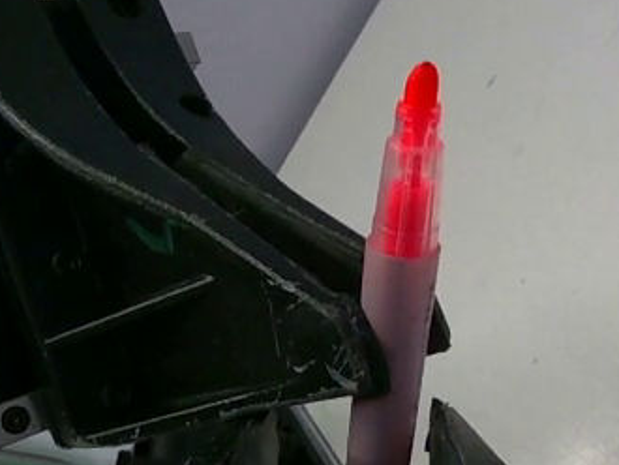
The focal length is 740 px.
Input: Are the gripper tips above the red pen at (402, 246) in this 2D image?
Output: No.
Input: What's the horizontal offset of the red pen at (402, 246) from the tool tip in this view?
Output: 0.3 in to the right.
